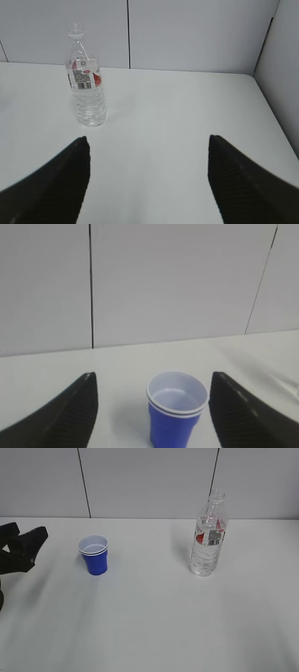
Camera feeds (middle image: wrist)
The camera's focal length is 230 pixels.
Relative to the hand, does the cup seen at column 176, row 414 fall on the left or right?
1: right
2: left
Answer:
1
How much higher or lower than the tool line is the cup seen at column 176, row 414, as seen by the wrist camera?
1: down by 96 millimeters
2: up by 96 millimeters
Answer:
1
